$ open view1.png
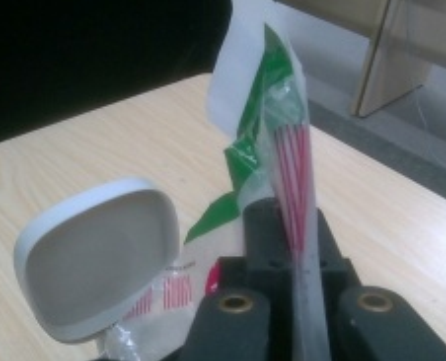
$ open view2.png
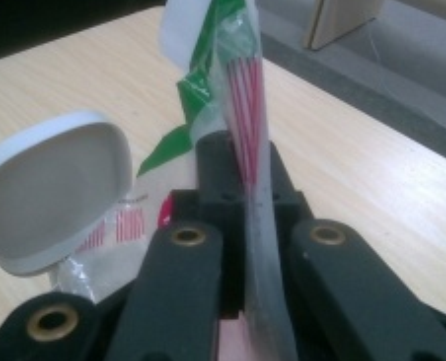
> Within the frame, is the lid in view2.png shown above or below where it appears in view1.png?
above
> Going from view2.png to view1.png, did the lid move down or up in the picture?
down
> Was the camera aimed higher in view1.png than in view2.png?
yes
